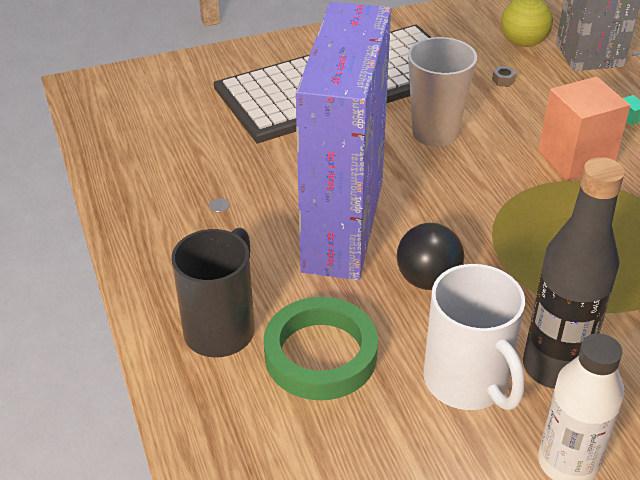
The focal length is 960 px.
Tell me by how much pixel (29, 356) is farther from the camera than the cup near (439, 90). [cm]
79.8 centimeters
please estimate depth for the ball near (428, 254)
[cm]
91.5 centimeters
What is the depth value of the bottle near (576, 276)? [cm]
77.4 centimeters
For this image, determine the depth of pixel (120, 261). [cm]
99.3 centimeters
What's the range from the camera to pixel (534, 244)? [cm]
100.3 centimeters
